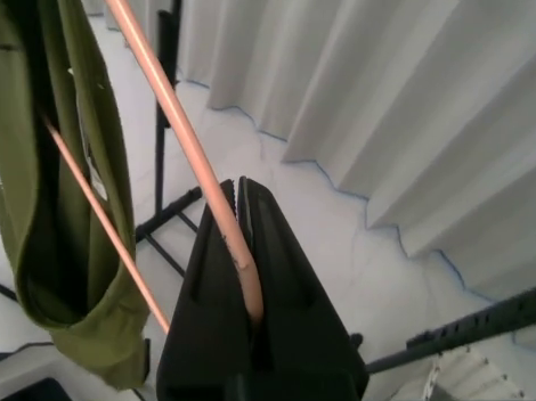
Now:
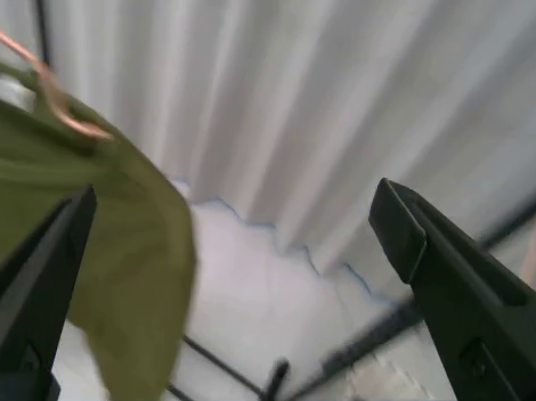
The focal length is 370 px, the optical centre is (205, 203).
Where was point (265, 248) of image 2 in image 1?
[353, 220]
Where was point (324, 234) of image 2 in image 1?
[424, 214]
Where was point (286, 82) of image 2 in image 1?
[416, 42]
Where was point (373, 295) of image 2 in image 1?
[466, 289]
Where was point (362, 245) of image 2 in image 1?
[466, 233]
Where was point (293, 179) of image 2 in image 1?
[400, 151]
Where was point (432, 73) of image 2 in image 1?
out of view
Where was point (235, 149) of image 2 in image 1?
[340, 112]
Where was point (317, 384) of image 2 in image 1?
[398, 364]
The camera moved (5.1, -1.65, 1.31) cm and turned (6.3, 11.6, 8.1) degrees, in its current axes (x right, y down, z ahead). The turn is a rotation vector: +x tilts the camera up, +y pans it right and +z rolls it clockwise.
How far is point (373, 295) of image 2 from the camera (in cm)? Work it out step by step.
Match in image 1: (466, 289)
Lens distortion: small
With the camera's turn undone = (466, 289) rotated by (-6.3, -11.6, -8.1) degrees = (382, 291)
Shift in x = 382 - 373 = 9 px, too small to triangulate
Depth by eye ~ 134.7 cm
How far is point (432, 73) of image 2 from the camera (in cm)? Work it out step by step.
Match in image 1: out of view, so can't triangulate
Depth by eye ~ 85.4 cm
